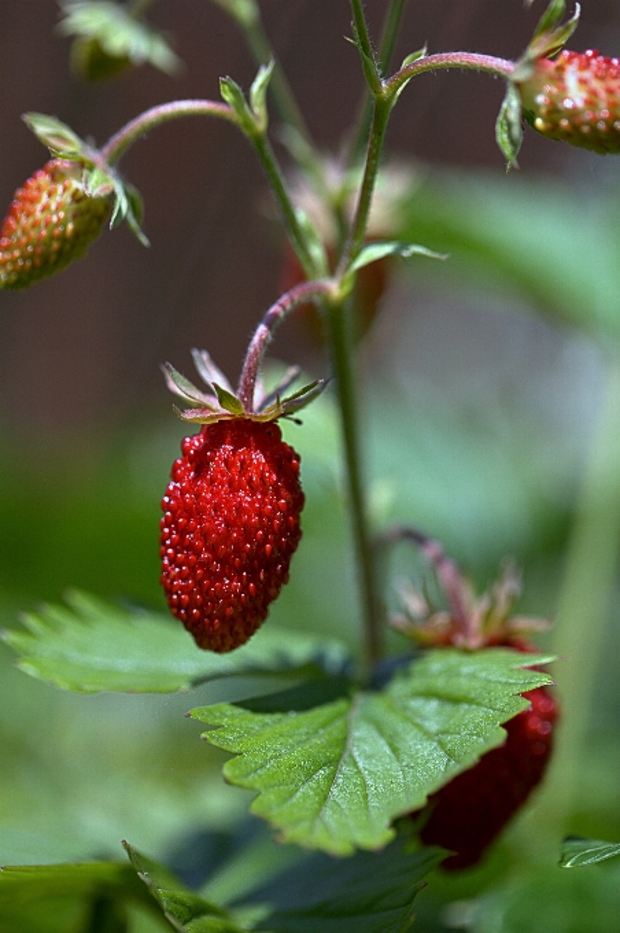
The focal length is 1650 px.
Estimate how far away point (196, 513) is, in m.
0.12
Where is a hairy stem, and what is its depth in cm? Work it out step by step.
Location: (357, 480)
Edge pixels: (335, 305), (371, 670)
Size in the image = √((371 - 335)² + (670 - 305)²) = 367 px
Real size ≈ 3.1 cm
Depth = focal length · real size / size in the image = 1650 · 3.1 / 367 = 13.9 cm
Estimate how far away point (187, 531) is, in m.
0.12
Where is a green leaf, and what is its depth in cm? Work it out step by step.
Location: (372, 745)
Edge pixels: (235, 784), (547, 682)
Size in the image = √((547 - 235)² + (784 - 682)²) = 328 px
Real size ≈ 2.4 cm
Depth = focal length · real size / size in the image = 1650 · 2.4 / 328 = 12.1 cm
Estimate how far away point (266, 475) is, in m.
0.12
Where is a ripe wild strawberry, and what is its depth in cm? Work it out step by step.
Location: (526, 731)
Edge pixels: (435, 542), (482, 855)
Size in the image = √((482 - 435)² + (855 - 542)²) = 317 px
Real size ≈ 2.6 cm
Depth = focal length · real size / size in the image = 1650 · 2.6 / 317 = 13.5 cm
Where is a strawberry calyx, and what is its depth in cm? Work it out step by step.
Location: (231, 399)
Edge pixels: (168, 387), (313, 399)
Size in the image = √((313 - 168)² + (399 - 387)²) = 145 px
Real size ≈ 1.1 cm
Depth = focal length · real size / size in the image = 1650 · 1.1 / 145 = 12.5 cm
